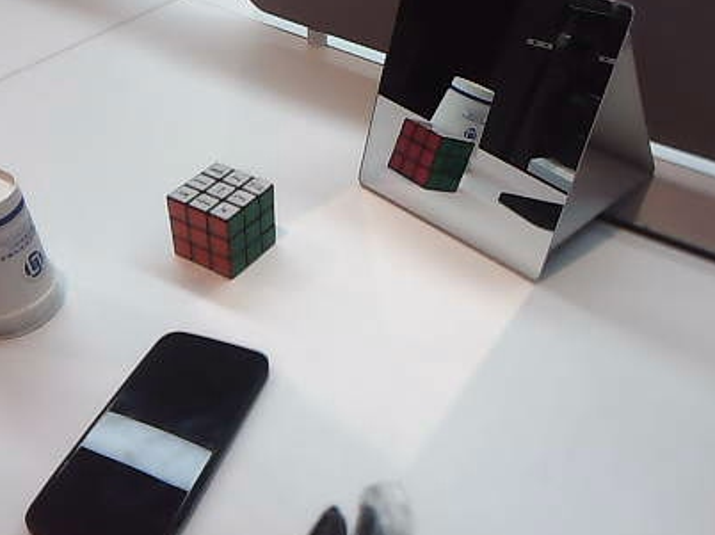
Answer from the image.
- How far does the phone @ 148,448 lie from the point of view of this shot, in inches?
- roughly 20.1 inches
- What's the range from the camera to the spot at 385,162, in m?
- roughly 0.710 metres
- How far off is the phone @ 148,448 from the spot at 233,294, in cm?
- roughly 14.9 centimetres
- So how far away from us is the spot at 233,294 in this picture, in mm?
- roughly 625 millimetres
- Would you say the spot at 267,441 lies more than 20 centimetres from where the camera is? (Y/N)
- Y
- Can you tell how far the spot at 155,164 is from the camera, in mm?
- roughly 745 millimetres
